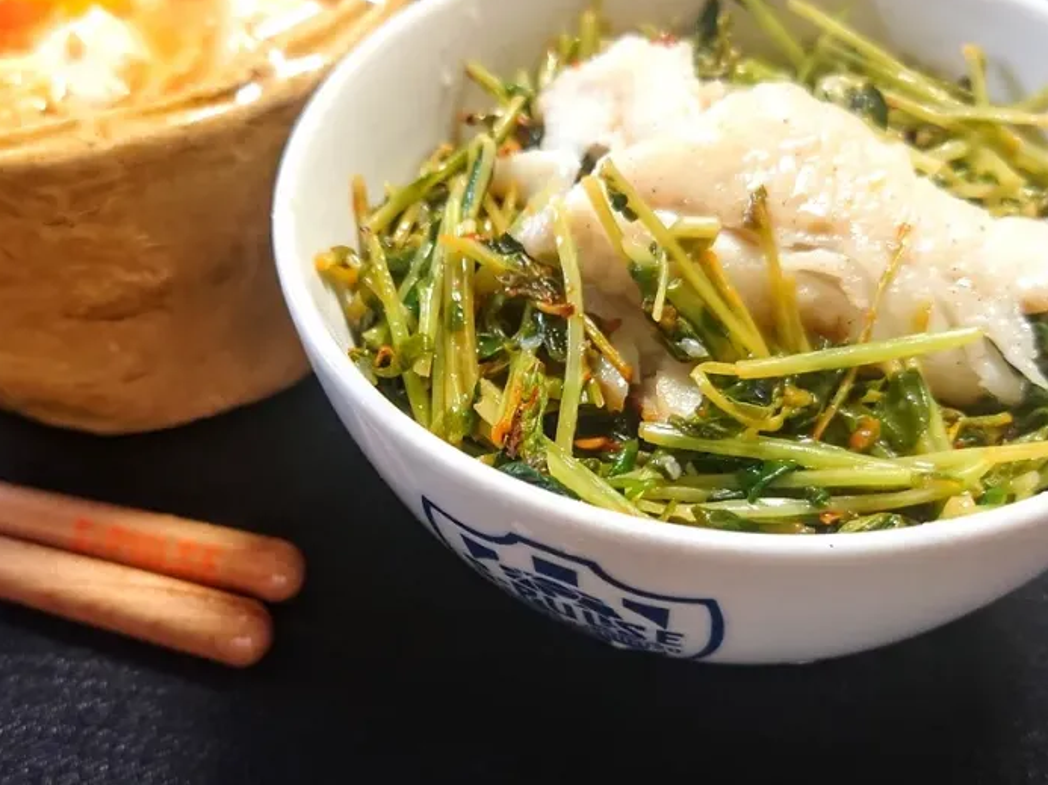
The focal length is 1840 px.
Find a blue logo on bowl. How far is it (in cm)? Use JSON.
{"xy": [584, 592], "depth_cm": 25.6}
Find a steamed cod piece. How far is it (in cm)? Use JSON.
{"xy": [849, 232], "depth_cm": 27.6}
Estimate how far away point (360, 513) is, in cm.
32.1
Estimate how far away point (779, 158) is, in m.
0.28
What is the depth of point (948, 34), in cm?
32.3
